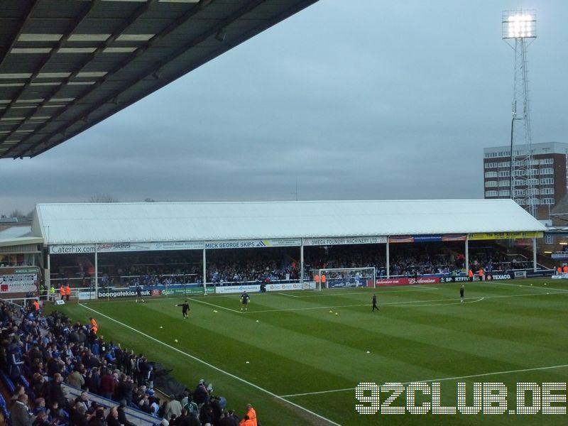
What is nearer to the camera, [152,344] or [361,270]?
[152,344]

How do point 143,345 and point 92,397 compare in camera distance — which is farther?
point 143,345

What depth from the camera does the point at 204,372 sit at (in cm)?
2397

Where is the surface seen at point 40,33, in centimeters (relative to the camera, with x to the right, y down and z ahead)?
(-560, -413, 1579)

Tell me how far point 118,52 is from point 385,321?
71.7 feet

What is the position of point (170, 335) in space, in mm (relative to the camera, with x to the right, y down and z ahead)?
(-5294, 5726, 32156)

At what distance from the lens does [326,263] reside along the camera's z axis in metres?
60.2

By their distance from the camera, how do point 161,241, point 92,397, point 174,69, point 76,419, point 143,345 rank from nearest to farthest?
point 76,419
point 92,397
point 174,69
point 143,345
point 161,241

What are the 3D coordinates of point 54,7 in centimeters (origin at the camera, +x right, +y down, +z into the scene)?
(-470, -420, 1406)

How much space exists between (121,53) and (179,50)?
5.09ft

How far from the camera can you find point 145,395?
16766mm

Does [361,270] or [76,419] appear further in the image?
[361,270]

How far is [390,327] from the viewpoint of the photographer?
32.9m

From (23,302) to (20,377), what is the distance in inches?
1080

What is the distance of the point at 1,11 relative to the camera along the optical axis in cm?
1378

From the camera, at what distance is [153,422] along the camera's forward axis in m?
14.2

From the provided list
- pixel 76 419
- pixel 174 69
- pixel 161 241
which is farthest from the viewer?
pixel 161 241

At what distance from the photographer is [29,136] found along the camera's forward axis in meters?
32.6

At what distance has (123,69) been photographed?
64.7ft

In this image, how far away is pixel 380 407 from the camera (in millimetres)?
18875

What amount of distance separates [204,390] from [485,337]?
1632cm

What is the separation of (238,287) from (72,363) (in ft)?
107

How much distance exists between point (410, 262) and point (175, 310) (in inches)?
1042
